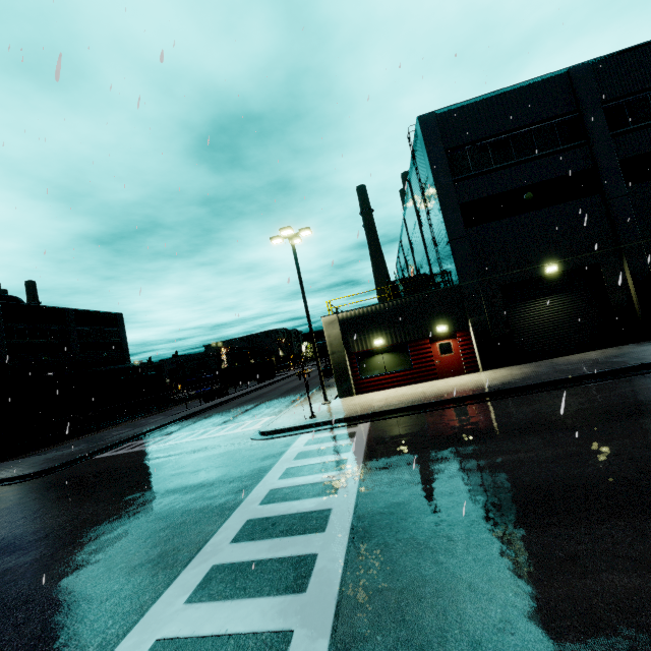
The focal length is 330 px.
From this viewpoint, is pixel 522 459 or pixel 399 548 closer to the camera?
pixel 399 548

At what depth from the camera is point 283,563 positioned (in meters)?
5.19

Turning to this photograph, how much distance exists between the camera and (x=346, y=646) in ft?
11.5

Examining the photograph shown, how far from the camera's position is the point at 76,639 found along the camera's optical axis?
4.49 metres

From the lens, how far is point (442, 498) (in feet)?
19.9

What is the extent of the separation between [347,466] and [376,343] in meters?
10.6

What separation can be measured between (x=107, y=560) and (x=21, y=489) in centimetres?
1236

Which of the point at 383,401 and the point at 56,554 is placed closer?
the point at 56,554

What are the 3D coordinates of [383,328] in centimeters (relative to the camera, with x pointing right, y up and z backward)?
(339, -15, -1886)

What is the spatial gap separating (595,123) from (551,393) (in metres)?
15.4

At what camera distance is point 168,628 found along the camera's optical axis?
433cm

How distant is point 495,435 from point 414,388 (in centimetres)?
849

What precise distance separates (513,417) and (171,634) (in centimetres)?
958

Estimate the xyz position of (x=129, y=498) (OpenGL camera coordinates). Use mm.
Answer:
(-5997, -5311, -9969)

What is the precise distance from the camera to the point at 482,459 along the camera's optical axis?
7.40 metres

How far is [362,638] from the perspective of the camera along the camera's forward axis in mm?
3564

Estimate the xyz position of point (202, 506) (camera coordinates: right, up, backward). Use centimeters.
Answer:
(-308, -454, -819)

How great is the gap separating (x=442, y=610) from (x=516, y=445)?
523 centimetres

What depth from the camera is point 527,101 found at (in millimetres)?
17922

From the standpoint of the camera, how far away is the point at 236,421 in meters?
20.5

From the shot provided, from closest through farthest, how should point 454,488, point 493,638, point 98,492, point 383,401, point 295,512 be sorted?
point 493,638 → point 454,488 → point 295,512 → point 98,492 → point 383,401

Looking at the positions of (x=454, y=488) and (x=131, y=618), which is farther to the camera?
(x=454, y=488)

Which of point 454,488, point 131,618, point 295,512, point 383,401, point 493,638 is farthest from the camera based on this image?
point 383,401
